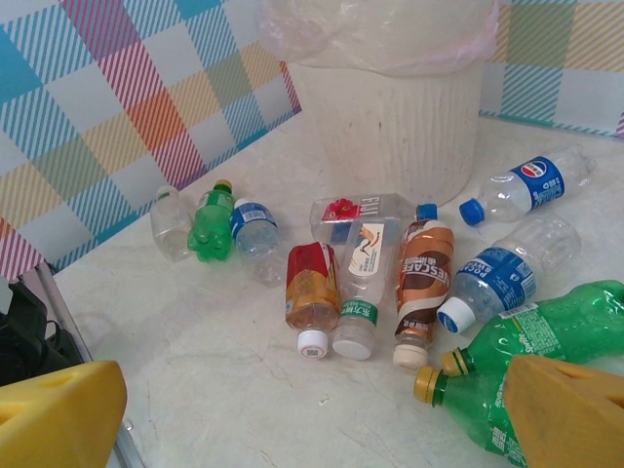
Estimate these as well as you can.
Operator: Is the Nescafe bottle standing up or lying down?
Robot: lying down
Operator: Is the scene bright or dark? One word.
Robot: Bright
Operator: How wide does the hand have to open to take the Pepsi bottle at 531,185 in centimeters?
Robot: Maybe 5.7 centimetres.
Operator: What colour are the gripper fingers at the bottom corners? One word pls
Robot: Yellow
